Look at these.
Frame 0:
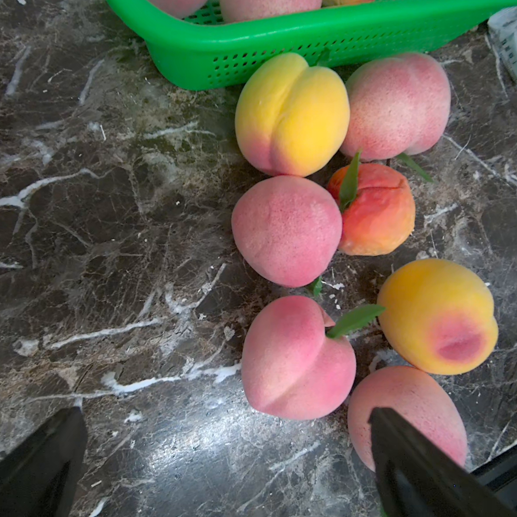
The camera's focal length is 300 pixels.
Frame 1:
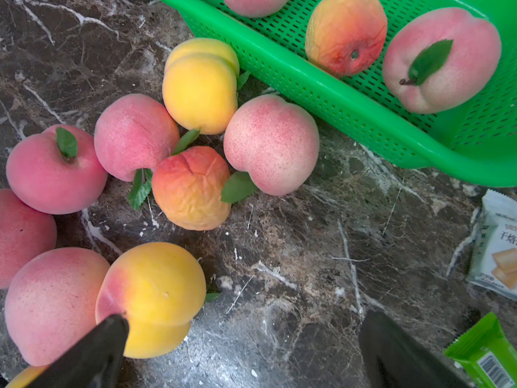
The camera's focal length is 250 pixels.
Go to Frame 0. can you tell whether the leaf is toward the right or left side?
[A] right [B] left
[A] right

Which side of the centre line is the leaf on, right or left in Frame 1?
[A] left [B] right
[A] left

